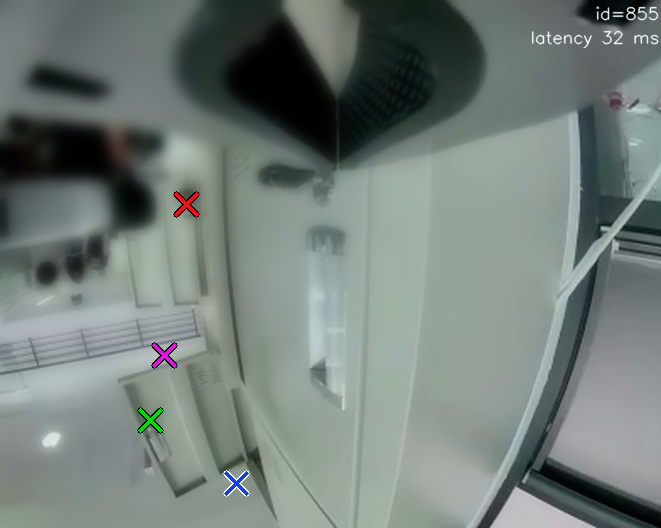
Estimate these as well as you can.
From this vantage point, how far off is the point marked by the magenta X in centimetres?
approximately 479.8 cm

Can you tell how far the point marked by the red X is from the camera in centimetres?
approximately 76.0 cm

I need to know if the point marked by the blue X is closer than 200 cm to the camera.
yes

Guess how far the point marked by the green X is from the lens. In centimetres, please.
approximately 45.6 cm

